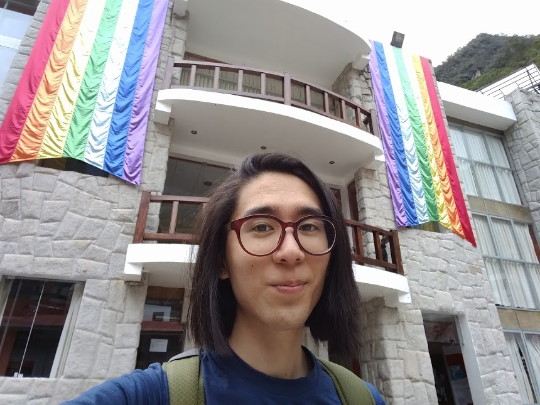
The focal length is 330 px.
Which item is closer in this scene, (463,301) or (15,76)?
(15,76)

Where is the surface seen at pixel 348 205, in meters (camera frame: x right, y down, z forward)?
(1.93, 0.08, 8.16)

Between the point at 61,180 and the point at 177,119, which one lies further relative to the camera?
the point at 177,119

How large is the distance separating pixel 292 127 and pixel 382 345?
14.8 ft

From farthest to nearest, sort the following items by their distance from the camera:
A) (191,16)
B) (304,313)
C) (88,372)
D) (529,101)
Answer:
(529,101) > (191,16) > (88,372) > (304,313)

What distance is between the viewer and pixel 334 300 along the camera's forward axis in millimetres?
1492

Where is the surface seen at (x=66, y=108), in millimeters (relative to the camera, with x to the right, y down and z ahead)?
(-3523, -1623, 5762)

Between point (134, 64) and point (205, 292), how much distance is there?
6.57m

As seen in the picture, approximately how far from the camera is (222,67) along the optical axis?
6.61m

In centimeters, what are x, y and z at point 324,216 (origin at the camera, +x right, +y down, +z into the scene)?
(21, 5, 127)

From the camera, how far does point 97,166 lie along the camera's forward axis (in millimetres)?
5578

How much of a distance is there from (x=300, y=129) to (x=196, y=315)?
590cm

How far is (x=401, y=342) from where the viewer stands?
614 cm

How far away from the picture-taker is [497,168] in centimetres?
1087

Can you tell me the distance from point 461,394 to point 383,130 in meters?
6.00

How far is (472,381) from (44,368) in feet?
24.4

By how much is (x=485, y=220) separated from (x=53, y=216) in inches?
413

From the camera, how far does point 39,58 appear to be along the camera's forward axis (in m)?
5.96

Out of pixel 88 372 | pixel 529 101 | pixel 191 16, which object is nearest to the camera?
pixel 88 372

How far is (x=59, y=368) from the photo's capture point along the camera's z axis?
4.51 metres

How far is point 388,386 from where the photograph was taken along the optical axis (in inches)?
224

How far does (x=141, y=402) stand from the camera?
0.98 metres

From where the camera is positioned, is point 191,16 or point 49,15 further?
point 191,16
